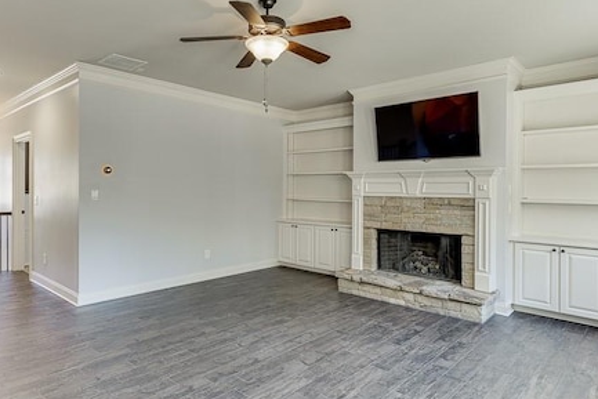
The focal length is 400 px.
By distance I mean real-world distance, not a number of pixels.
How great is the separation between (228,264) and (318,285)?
1.42 meters

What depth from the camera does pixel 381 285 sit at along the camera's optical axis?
5.05m

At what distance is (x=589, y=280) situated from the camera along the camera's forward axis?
431 centimetres

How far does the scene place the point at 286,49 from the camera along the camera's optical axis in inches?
120

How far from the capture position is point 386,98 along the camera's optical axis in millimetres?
5419

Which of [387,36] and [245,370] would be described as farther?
[387,36]

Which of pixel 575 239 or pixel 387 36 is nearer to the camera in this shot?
pixel 387 36

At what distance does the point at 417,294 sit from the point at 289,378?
7.60 ft

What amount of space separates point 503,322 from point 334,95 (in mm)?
3568

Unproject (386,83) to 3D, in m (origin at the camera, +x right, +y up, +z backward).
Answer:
(1.09, 1.49, -5.30)

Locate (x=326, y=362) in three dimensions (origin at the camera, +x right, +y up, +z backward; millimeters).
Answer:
(205, -1290, -3261)

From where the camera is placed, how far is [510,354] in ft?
11.8

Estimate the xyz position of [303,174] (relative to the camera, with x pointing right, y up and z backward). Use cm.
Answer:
(4, 43, -694)

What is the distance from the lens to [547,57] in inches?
176

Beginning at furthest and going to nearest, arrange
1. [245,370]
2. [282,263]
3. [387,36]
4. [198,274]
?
[282,263]
[198,274]
[387,36]
[245,370]

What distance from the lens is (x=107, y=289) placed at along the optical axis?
184 inches

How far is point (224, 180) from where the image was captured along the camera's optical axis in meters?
6.04

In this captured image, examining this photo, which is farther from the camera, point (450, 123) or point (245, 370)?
point (450, 123)

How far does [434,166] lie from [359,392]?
3095 mm

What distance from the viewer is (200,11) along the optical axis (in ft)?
10.1

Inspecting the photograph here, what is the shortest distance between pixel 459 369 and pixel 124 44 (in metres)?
4.08

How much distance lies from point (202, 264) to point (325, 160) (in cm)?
264

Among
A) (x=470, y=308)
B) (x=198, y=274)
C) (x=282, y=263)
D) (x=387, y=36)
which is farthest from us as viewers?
(x=282, y=263)
